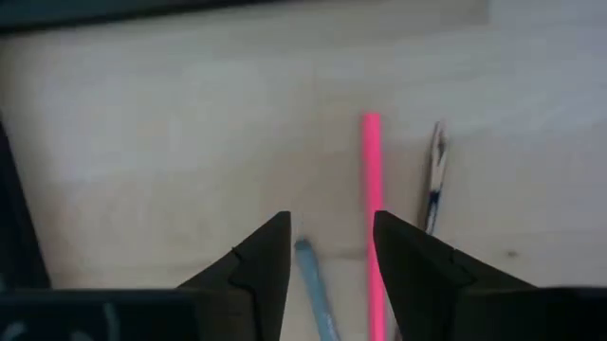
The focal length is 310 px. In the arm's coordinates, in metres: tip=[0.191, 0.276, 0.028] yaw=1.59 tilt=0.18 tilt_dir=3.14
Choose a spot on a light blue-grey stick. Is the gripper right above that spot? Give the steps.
Light blue-grey stick: at (304, 252)
Going straight down, the gripper lands at: (327, 202)
Error right in the picture ≈ -0.011 m
Error up in the picture ≈ -0.025 m
Picture right, in the arm's axes = (cos(yaw), sin(yaw)) = (cos(1.59), sin(1.59)) = (-0.019, 1.000)
Picture up, in the arm's axes = (-sin(yaw), cos(yaw)) = (-1.000, -0.019)
Move = error right * picture right + error up * picture up = -0.011 * (-0.019, 1.000) + (-0.025) * (-1.000, -0.019) = (0.025, -0.011) m
Target = tip + move = (0.191, 0.276) + (0.025, -0.011) = (0.216, 0.265) m
Distance to move = sqrt(0.025^2 + (-0.011)^2) = 0.027 m
Lined up (within 0.02 m)? 0.027 >= 0.02, so no
